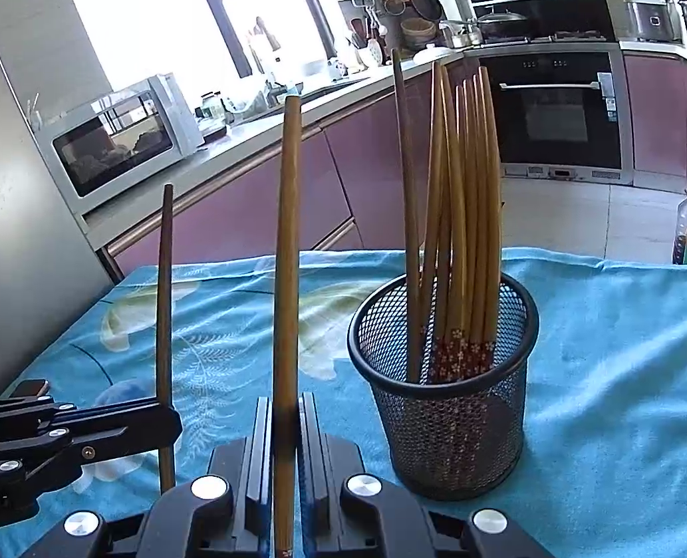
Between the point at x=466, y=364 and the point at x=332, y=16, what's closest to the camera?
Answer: The point at x=466, y=364.
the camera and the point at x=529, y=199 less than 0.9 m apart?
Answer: No.
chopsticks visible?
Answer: Yes.
